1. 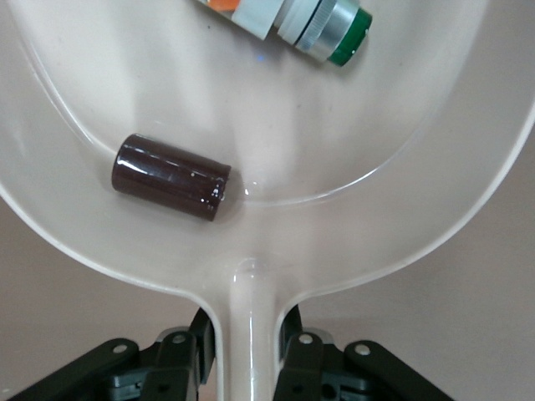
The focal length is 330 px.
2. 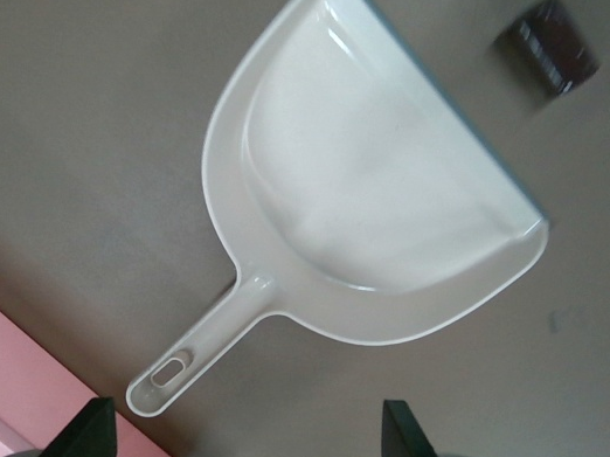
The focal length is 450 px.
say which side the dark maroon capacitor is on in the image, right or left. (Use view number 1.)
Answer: left
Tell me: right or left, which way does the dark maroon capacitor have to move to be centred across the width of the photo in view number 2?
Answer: left
